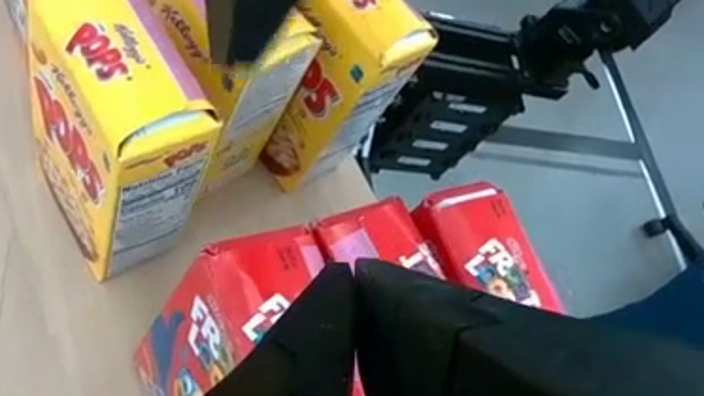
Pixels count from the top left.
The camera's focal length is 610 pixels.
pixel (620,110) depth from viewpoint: 225 cm.
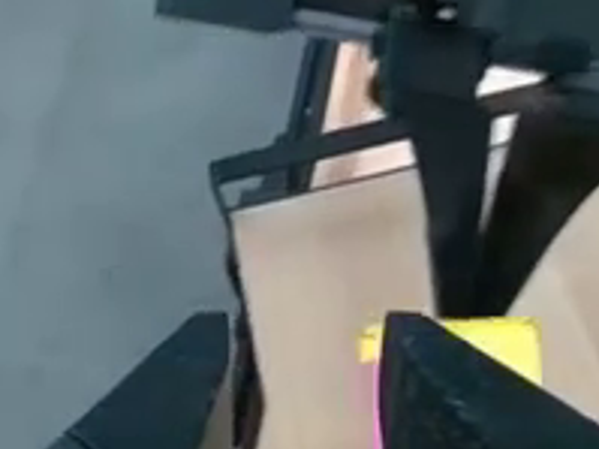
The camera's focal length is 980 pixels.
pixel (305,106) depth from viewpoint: 60 cm.
